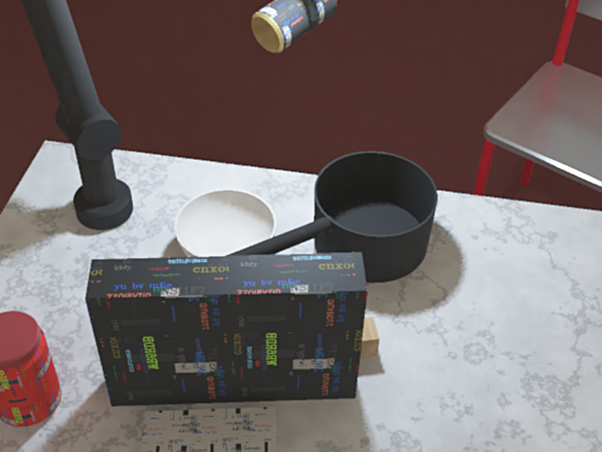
In this picture, how far from the camera is the pot at (367, 207)? Roughly is fine.
1.26 meters

Tell me the distance from the viewpoint to the can at (292, 17). Roughly is fine.
1.20 meters

I want to know how far the bowl at (223, 222) is from the camera. Roughly is fine.
1.23 meters

Looking at this photo, is pixel (238, 343) or pixel (209, 163) farther from where the picture was taken?
pixel (209, 163)

What's the camera depth reading for the jar at (17, 368)? Roughly is fine.
0.92 meters

Depth to pixel (209, 383), please. Roughly is fine.
1.00 meters

depth of pixel (89, 342)
Roughly is fine.
1.09 meters

